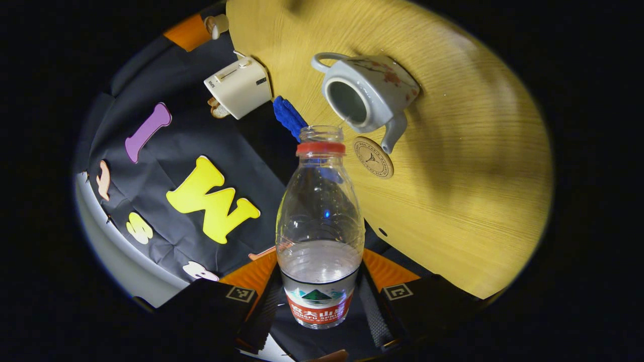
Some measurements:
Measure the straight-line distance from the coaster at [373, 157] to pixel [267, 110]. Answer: roughly 41.6 cm
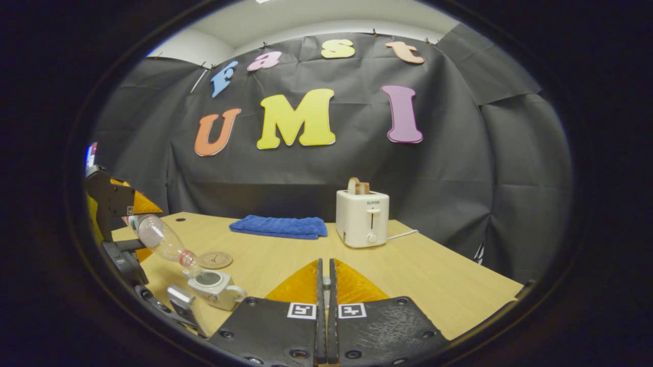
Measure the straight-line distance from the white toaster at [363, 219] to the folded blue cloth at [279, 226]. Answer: roughly 34.0 cm
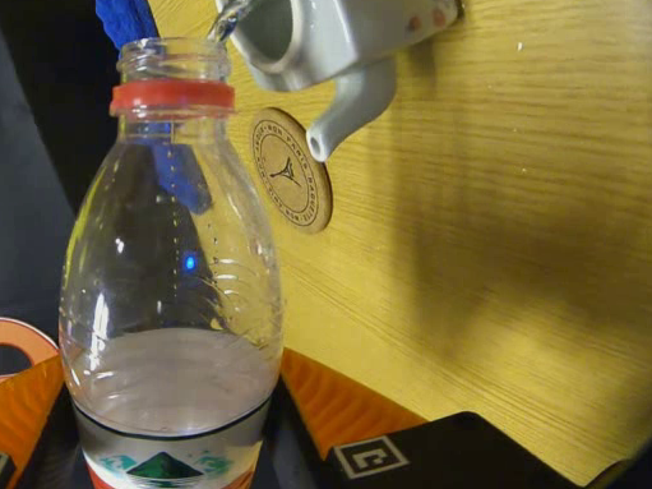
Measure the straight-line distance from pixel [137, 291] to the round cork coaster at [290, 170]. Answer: roughly 25.8 cm
